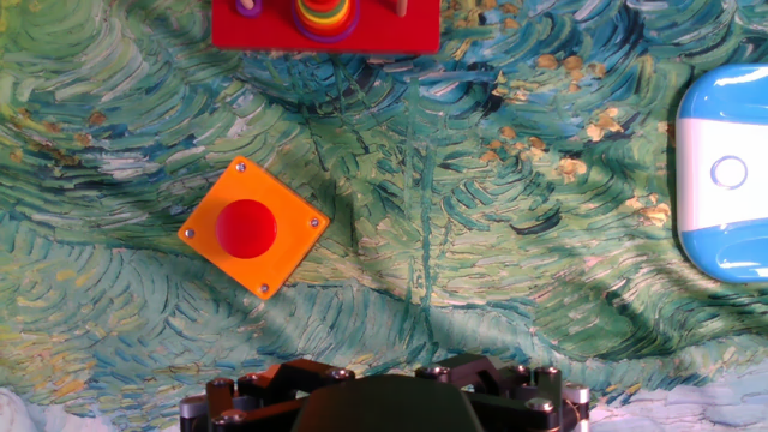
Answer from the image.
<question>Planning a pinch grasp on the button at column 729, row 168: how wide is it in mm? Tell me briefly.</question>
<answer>25 mm or so.</answer>
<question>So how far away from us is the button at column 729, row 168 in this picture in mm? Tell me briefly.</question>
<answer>Looks like 420 mm.</answer>
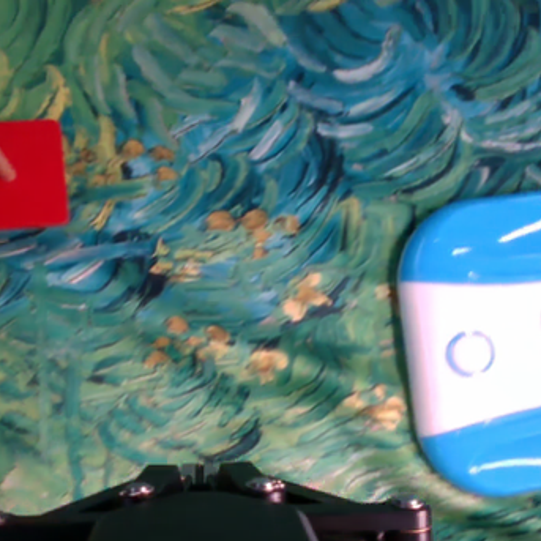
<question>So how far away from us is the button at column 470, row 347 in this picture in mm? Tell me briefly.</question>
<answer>Looks like 412 mm.</answer>
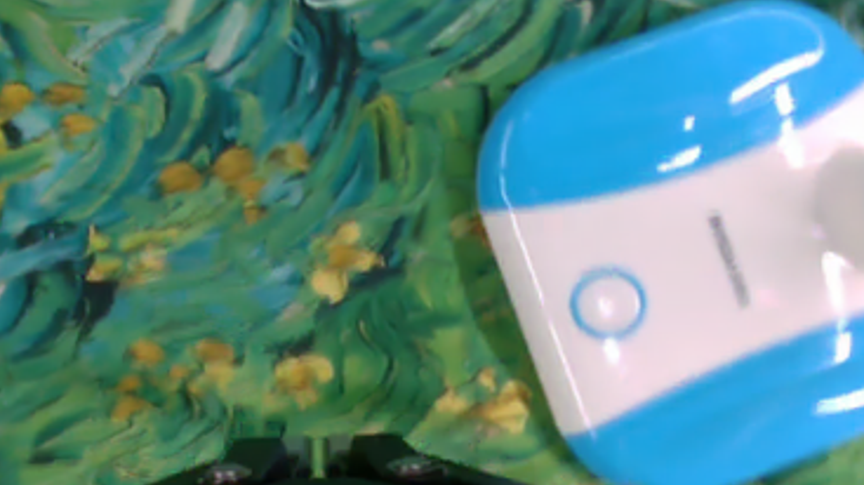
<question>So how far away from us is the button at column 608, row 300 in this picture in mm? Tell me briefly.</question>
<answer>Looks like 386 mm.</answer>
